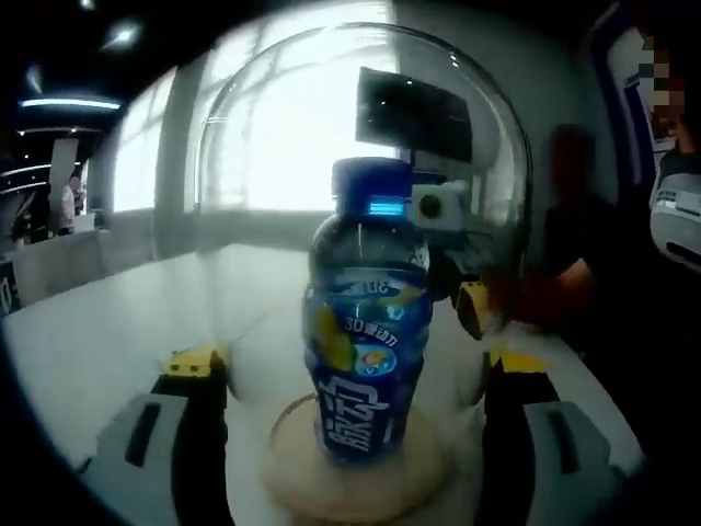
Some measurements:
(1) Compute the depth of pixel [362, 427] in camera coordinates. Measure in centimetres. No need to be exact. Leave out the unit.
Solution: 11
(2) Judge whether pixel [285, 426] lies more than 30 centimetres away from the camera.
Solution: no
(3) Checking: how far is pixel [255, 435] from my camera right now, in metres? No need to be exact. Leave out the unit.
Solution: 0.15
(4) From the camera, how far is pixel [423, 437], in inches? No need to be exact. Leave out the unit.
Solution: 6
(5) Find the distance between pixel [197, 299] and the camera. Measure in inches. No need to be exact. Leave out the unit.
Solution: 17
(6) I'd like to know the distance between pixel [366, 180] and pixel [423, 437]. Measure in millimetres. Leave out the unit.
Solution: 219
